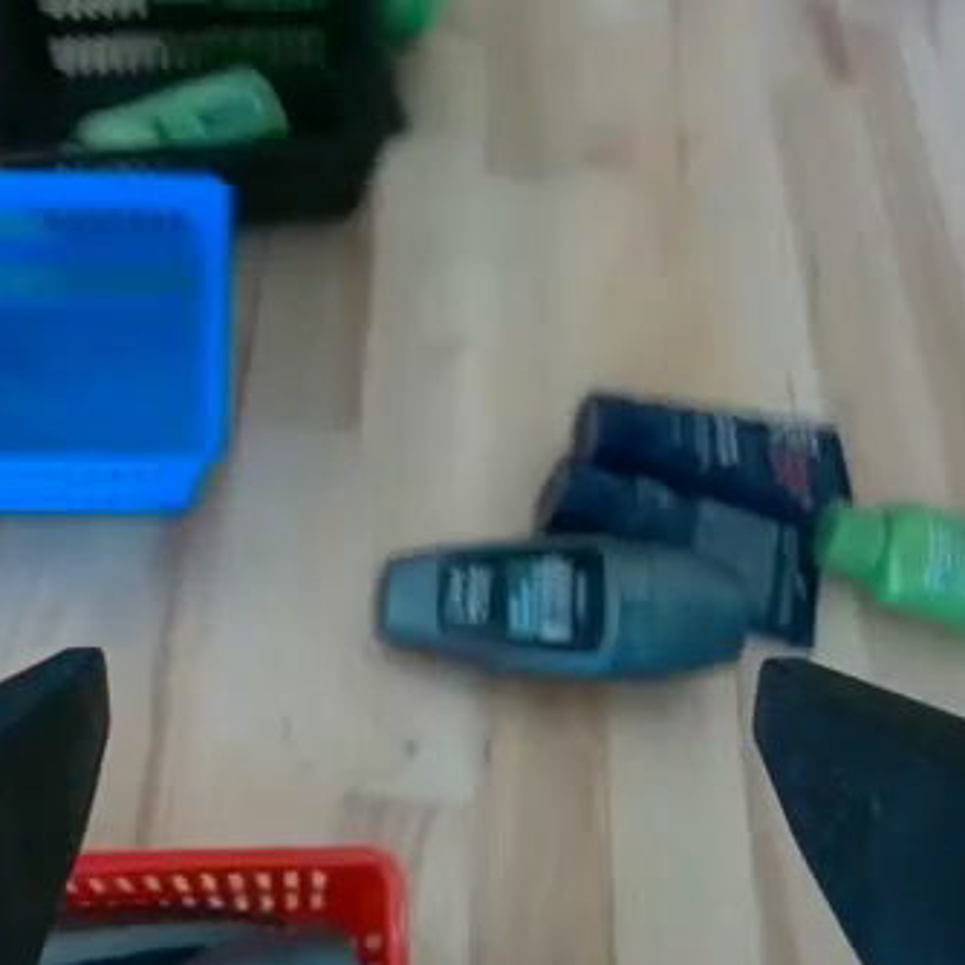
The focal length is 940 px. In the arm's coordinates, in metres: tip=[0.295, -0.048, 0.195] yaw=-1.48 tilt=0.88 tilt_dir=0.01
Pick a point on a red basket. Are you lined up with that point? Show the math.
Red basket: at (301, 885)
Going straight down, the gripper lands at: (341, 897)
Offset right in the picture ≈ -0.010 m
Offset up in the picture ≈ 0.004 m
Picture right, in the arm's axes = (cos(yaw), sin(yaw)) = (cos(-1.48), sin(-1.48)) = (0.091, -0.996)
Picture up, in the arm's axes = (-sin(yaw), cos(yaw)) = (0.996, 0.091)
Move = offset right × picture right + offset up × picture up = -0.010 × (0.091, -0.996) + 0.004 × (0.996, 0.091) = (0.003, 0.010) m
New position = tip + move = (0.295, -0.048) + (0.003, 0.010) = (0.298, -0.038) m
Length of the move = √(0.003² + 0.010²) = 0.010 m
Lined up (within 0.02 m)? 0.010 < 0.02, so yes
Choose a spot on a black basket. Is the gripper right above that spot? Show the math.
Black basket: at (85, 56)
Going straight down, the gripper lands at: (341, 897)
Offset right in the picture ≈ -0.111 m
Offset up in the picture ≈ 0.338 m
Picture right, in the arm's axes = (cos(yaw), sin(yaw)) = (cos(-1.48), sin(-1.48)) = (0.091, -0.996)
Picture up, in the arm's axes = (-sin(yaw), cos(yaw)) = (0.996, 0.091)
Move = offset right × picture right + offset up × picture up = -0.111 × (0.091, -0.996) + 0.338 × (0.996, 0.091) = (0.327, 0.141) m
New position = tip + move = (0.295, -0.048) + (0.327, 0.141) = (0.622, 0.093) m
Length of the move = √(0.327² + 0.141²) = 0.356 m
Lined up (within 0.02 m)? 0.356 ≥ 0.02, so no
